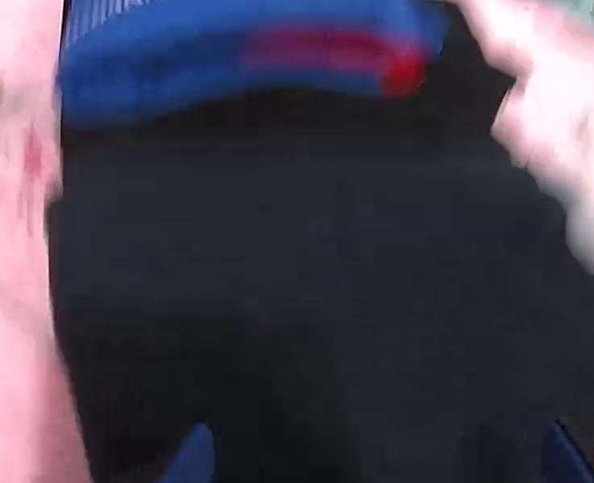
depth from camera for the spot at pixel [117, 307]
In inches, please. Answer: 5.8 in.
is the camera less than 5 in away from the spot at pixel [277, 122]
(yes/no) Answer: No.
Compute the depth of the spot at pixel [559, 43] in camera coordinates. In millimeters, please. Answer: 519 mm.
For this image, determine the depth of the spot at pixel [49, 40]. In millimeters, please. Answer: 285 mm.
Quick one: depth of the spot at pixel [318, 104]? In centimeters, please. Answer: 25.1 cm.
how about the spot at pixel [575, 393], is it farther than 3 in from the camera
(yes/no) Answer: Yes.
